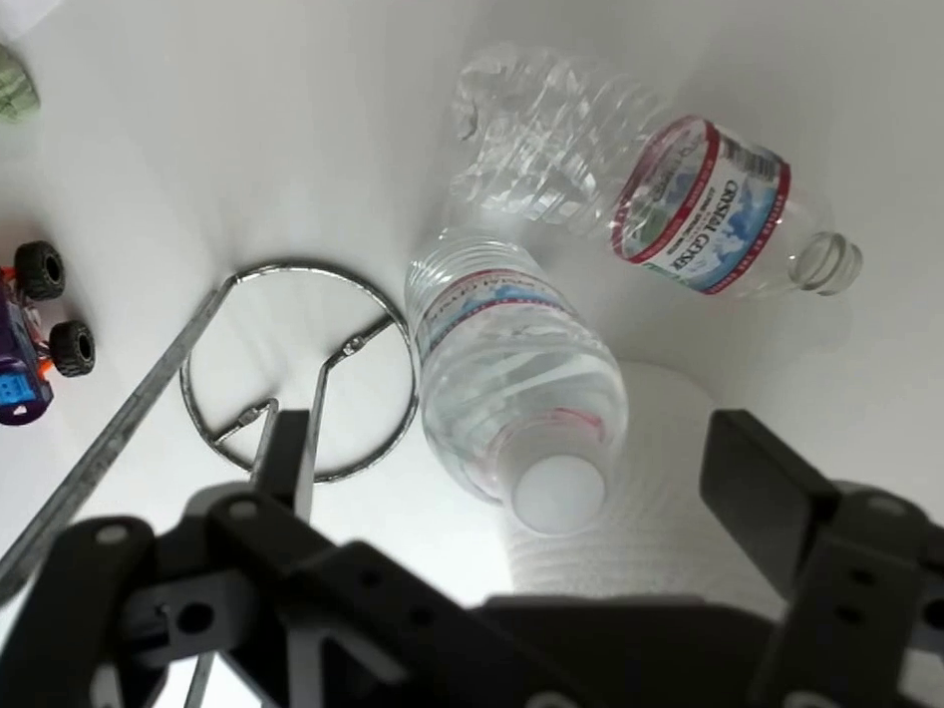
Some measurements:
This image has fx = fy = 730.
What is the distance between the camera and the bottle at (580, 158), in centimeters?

31.1 centimeters

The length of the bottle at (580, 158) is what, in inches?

7.6 inches

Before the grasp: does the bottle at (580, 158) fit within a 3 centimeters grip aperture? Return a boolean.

false

